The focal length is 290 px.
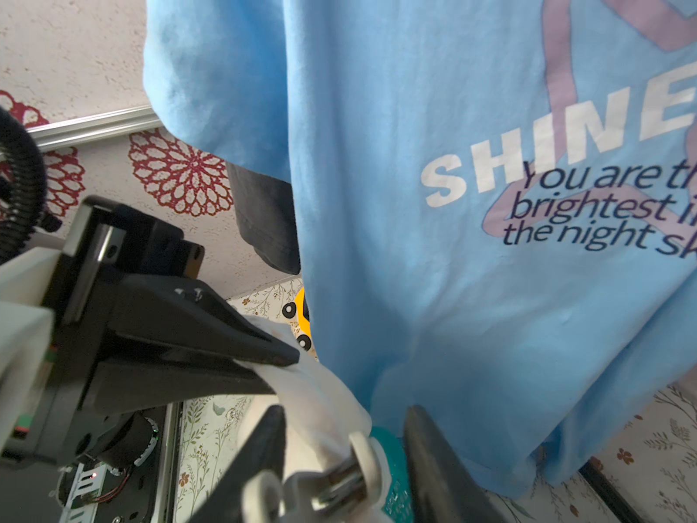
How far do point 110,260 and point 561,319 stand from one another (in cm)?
31.5

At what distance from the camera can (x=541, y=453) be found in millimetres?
359

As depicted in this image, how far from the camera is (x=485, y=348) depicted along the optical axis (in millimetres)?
296

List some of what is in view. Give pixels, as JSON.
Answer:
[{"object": "whitish clothespin", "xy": [338, 475]}]

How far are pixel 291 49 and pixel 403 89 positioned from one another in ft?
0.197

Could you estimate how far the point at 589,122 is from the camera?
0.160 metres

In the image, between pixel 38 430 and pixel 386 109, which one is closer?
pixel 38 430

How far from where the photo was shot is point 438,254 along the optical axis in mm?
219

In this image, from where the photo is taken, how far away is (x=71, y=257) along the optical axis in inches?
4.50

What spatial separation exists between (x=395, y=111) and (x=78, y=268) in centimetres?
16.4

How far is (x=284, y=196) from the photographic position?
23.0cm

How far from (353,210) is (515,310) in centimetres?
17.0

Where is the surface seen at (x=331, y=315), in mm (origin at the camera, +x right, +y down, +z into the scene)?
(-14, 43, 250)

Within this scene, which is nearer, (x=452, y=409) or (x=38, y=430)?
(x=38, y=430)

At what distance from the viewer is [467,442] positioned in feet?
1.184

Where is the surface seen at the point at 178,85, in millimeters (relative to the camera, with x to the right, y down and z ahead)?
(-91, -88, 153)

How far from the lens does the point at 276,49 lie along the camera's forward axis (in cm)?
15.7

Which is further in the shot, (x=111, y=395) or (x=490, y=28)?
(x=490, y=28)
